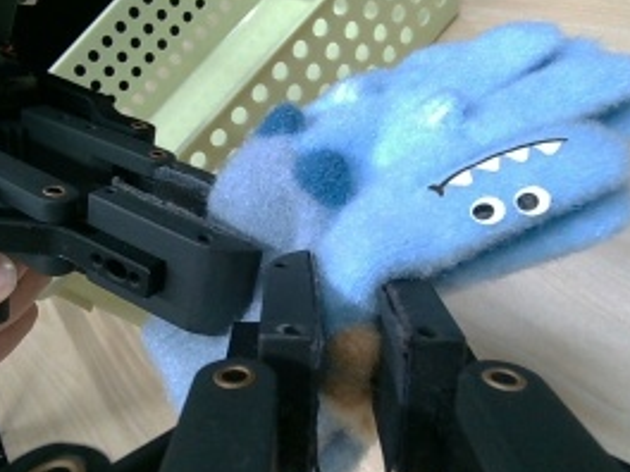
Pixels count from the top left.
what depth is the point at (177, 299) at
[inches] 4.5 inches
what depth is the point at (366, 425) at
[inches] 3.4 inches
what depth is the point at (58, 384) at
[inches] 12.7 inches
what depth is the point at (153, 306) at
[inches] 4.6 inches
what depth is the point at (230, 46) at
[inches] 17.2 inches
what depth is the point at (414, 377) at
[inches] 2.6 inches
